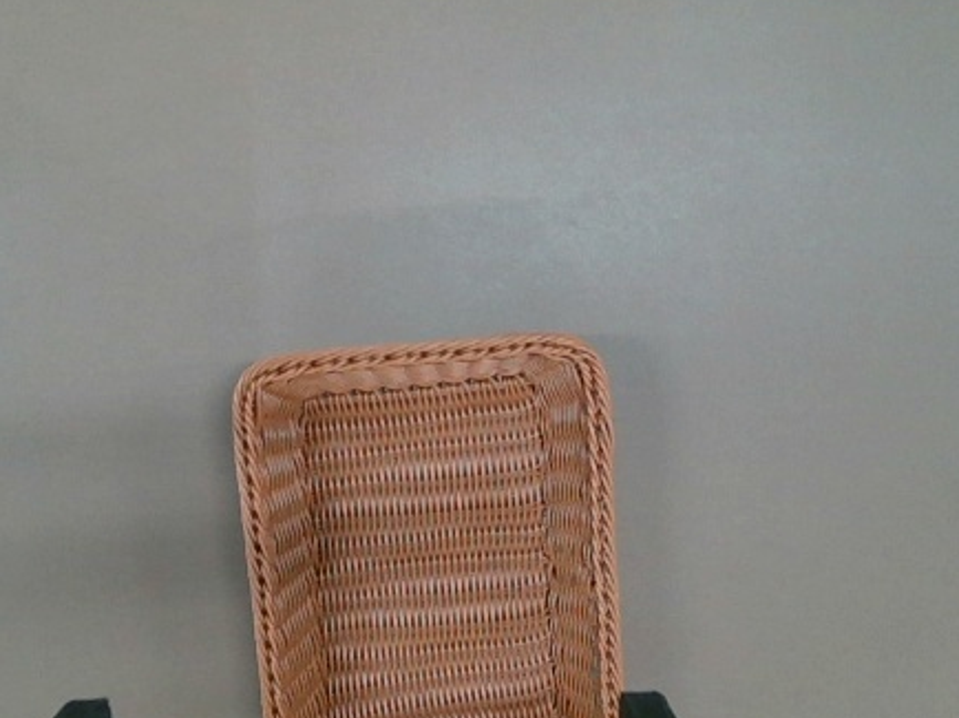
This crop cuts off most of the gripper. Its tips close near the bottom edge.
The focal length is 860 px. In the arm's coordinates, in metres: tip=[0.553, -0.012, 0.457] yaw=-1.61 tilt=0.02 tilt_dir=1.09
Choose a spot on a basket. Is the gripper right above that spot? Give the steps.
Basket: pixel (427, 482)
Spot straight below the gripper: (415, 415)
Error right in the image ≈ 0.008 m
Error up in the image ≈ -0.049 m
Image right, in the arm's axes = (cos(yaw), sin(yaw)) = (cos(-1.61), sin(-1.61)) = (-0.039, -0.999)
Image up, in the arm's axes = (-sin(yaw), cos(yaw)) = (0.999, -0.039)
Move = error right × image right + error up × image up = 0.008 × (-0.039, -0.999) + (-0.049) × (0.999, -0.039) = (-0.049, -0.006) m
New position = tip + move = (0.553, -0.012) + (-0.049, -0.006) = (0.504, -0.018) m
Length of the move = √((-0.049)² + (-0.006)²) = 0.049 m
Lined up (within 0.02 m)? 0.049 ≥ 0.02, so no
